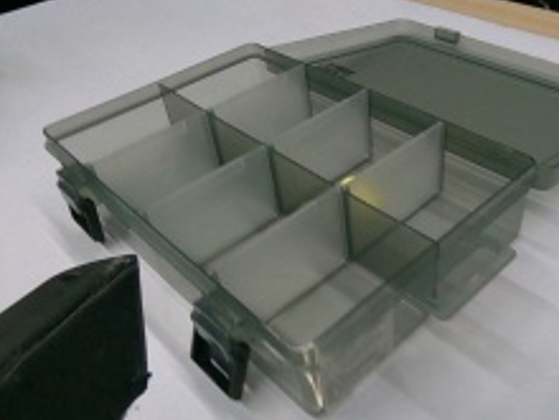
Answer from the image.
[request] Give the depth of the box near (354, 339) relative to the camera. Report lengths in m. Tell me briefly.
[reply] The camera is separated from the box near (354, 339) by 0.168 meters.
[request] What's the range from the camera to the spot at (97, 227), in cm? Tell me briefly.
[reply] The camera is separated from the spot at (97, 227) by 26.7 centimeters.
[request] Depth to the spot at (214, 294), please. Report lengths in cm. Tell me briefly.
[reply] From the lens, the spot at (214, 294) is about 19.2 centimeters away.
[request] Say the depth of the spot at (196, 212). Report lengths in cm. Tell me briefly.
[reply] The spot at (196, 212) appears at a camera distance of 24.1 centimeters.
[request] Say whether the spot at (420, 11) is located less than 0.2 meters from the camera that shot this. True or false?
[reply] false
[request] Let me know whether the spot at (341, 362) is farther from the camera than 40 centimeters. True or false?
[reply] false
